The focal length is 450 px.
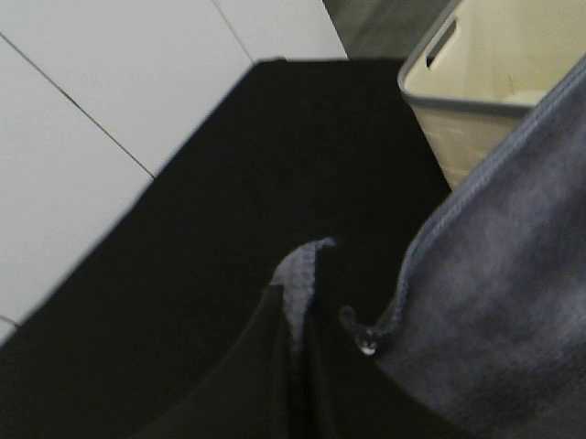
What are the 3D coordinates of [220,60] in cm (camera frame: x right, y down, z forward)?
(-16.2, -31.7, 103.3)

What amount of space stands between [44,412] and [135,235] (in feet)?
1.074

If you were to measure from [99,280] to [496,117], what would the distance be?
28.59 inches

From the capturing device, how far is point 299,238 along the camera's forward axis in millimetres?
701

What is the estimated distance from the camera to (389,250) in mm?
620

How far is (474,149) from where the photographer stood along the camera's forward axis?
1.690 ft

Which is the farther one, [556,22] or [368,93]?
[368,93]

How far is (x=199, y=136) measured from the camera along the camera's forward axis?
1016mm

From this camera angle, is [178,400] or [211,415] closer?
[211,415]

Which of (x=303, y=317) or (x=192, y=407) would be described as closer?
(x=192, y=407)

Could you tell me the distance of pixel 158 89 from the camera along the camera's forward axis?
927mm

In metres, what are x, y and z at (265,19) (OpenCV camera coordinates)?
(-0.065, -0.459, 1.155)

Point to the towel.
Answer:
[513, 275]

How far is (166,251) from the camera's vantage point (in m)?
0.820

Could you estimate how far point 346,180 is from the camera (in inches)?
28.95

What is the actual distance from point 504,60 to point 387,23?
1803 mm

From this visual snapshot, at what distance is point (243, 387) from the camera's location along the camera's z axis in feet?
0.236

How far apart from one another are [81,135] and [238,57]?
418mm
